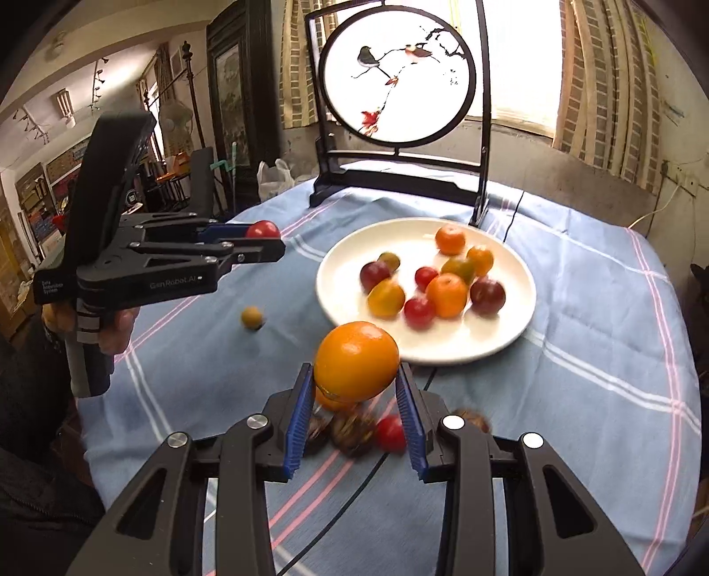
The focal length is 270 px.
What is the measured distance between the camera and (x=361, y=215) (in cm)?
49.2

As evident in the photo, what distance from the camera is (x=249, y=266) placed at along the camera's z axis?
1.311ft

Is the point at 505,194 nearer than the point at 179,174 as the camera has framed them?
Yes

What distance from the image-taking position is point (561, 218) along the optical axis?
45.1 cm

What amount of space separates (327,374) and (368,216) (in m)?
0.42

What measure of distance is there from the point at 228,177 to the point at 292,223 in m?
1.52

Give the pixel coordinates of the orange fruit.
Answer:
(355, 361)

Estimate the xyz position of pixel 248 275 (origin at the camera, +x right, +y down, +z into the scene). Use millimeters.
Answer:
(-153, -37, 367)

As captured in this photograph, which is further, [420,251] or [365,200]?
[365,200]

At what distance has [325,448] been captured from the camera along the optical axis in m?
0.20

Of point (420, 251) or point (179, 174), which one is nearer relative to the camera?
point (420, 251)

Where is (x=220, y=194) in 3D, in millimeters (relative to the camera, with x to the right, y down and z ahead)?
(-1117, -888, 1928)

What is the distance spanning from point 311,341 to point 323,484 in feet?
0.48

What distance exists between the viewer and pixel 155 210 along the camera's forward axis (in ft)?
10.25

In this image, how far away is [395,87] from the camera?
0.37m

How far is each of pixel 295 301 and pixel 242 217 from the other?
31.9cm

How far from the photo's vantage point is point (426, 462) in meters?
0.06

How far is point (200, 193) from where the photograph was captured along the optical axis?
5.685 ft
